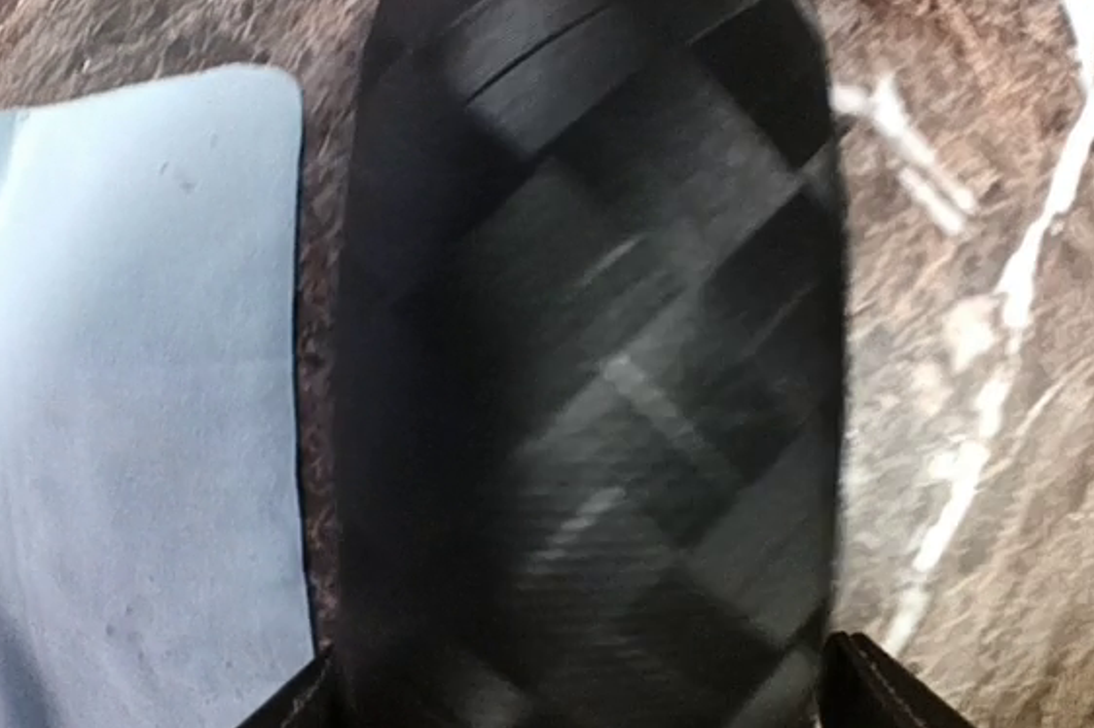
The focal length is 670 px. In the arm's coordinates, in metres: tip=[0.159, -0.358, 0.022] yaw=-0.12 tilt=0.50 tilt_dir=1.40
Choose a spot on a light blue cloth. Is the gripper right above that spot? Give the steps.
Light blue cloth: at (143, 614)
Where the gripper would land: (599, 679)
Offset right in the picture: about -0.086 m
Offset up in the picture: about 0.002 m
Picture right, in the arm's axes = (cos(yaw), sin(yaw)) = (cos(-0.12), sin(-0.12)) = (0.993, -0.120)
Picture up, in the arm's axes = (-sin(yaw), cos(yaw)) = (0.120, 0.993)
Move = offset right * picture right + offset up * picture up = -0.086 * (0.993, -0.120) + 0.002 * (0.120, 0.993) = (-0.085, 0.012) m
New position = tip + move = (0.159, -0.358) + (-0.085, 0.012) = (0.074, -0.346) m
Distance to move = sqrt((-0.085)^2 + 0.012^2) = 0.086 m
Lined up (within 0.02 m)? 0.086 >= 0.02, so no
